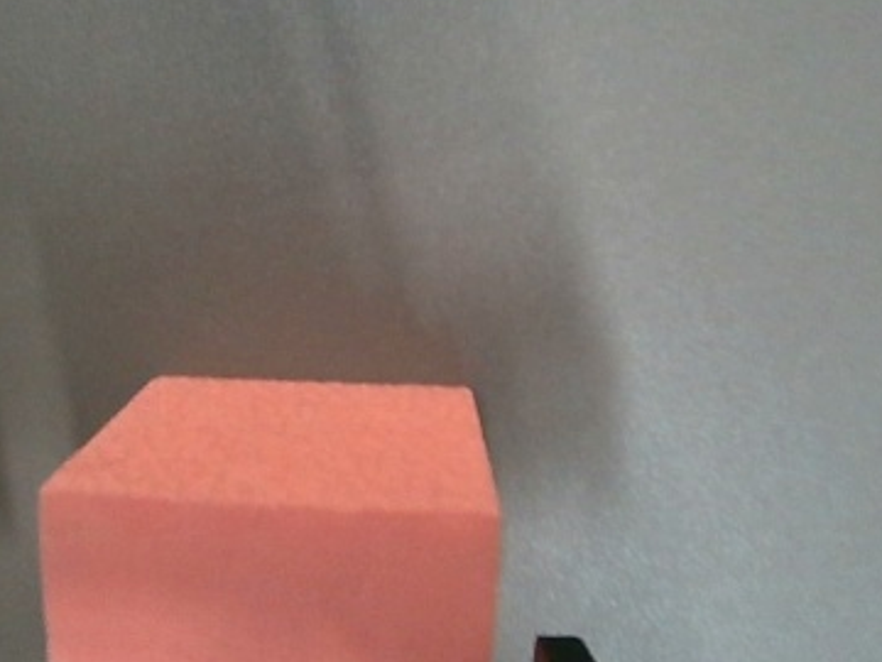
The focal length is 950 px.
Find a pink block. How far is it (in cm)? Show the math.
Location: (270, 552)
Opposite edges: (47, 641), (491, 641)
Apparent size = 491 - 47 = 444 px
Physical size ≈ 5.9 cm
Distance from the camera = focal length · physical size / apparent size = 950 · 5.9 / 444 = 12.6 cm
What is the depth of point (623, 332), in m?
0.17
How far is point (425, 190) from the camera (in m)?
0.17
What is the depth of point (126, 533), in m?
0.12
